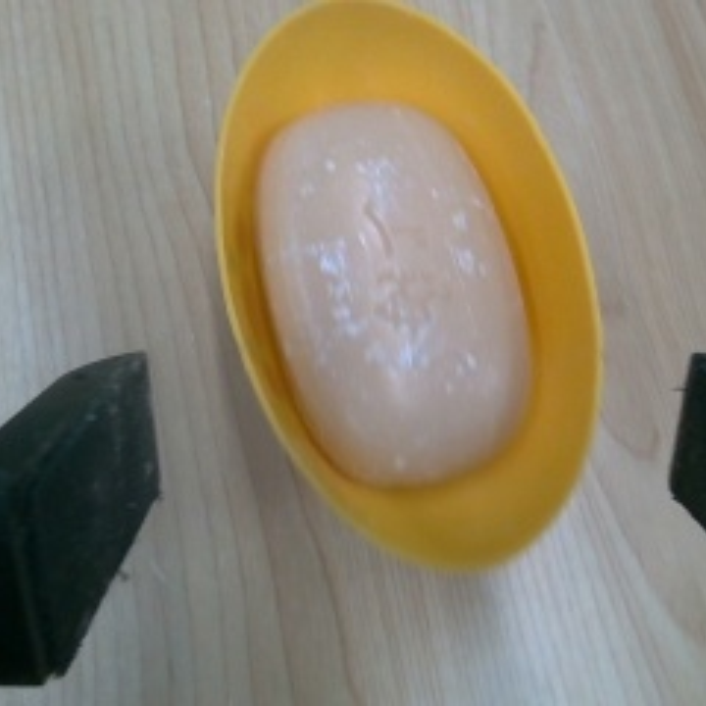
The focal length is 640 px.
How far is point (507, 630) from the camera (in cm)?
17.2
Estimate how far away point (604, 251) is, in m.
0.194
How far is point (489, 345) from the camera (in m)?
0.136
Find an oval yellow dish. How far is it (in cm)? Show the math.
Location: (354, 51)
Edge pixels: (236, 339), (577, 226)
Size in the image = sqrt((577 - 236)**2 + (339 - 226)**2) = 359 px
Real size ~ 7.6 cm
Distance = focal length * real size / size in the image = 640 * 7.6 / 359 = 13.5 cm
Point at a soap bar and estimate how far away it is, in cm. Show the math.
Location: (389, 272)
Edge pixels: (342, 108), (443, 476)
Size in the image = sqrt((443 - 342)**2 + (476 - 108)**2) = 382 px
Real size ~ 8.6 cm
Distance = focal length * real size / size in the image = 640 * 8.6 / 382 = 14.4 cm
